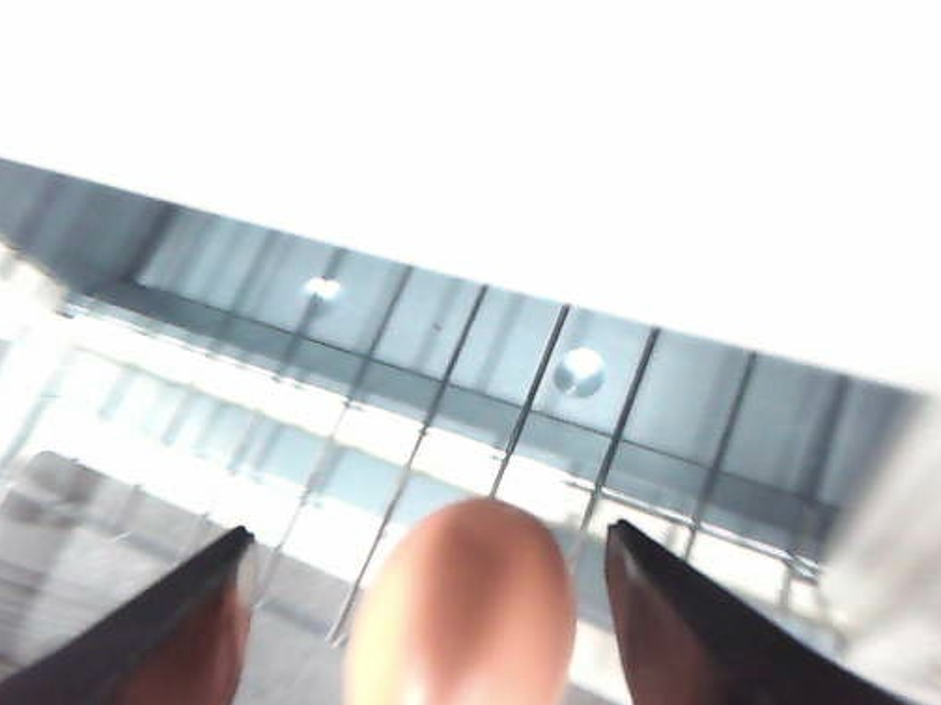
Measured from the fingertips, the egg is 3.3 centimetres away.
